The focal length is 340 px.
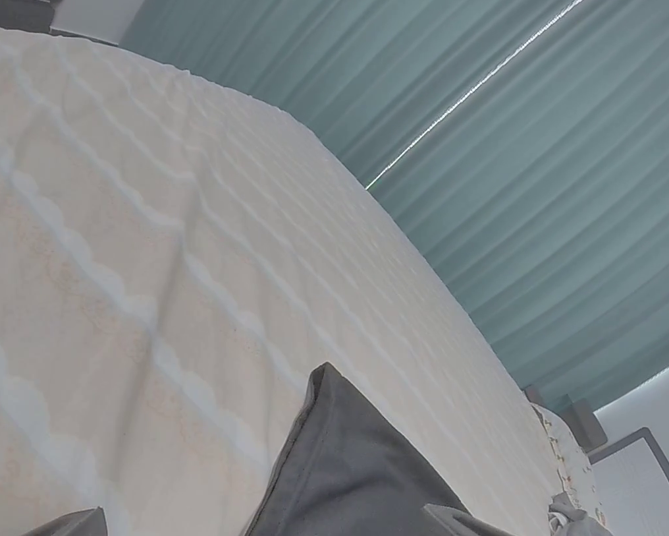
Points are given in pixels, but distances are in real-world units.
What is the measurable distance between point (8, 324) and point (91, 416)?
0.180ft

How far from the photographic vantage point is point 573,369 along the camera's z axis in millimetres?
1659

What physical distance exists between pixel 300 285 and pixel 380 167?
140.5 cm

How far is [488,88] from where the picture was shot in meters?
1.464

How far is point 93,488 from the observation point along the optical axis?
3.41 inches

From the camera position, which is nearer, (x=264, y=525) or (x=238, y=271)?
(x=264, y=525)

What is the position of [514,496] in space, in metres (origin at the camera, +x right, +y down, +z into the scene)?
(0.327, 0.360, 0.478)

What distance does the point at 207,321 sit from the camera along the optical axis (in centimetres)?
20.0

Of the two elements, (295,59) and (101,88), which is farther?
(295,59)

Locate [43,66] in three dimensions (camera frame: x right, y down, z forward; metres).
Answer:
(-0.265, -0.220, 0.245)

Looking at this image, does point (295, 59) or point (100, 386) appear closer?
point (100, 386)

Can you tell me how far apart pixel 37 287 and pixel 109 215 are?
8.3 centimetres

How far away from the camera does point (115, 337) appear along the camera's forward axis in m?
0.138

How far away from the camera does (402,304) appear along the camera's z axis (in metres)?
0.582

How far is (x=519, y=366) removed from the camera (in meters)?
1.701

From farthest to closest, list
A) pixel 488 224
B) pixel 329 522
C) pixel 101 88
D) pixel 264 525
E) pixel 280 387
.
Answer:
pixel 488 224
pixel 101 88
pixel 280 387
pixel 329 522
pixel 264 525

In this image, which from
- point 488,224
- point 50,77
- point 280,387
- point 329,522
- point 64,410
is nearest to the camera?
point 64,410

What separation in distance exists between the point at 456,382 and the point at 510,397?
0.580m

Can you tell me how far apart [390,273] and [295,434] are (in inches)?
19.41

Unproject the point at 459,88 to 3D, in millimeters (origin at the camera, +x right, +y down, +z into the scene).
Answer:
(570, -804, 1489)

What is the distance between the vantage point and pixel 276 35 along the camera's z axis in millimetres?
1578

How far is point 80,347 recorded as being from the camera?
121mm

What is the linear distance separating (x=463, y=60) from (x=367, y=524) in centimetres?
177.1
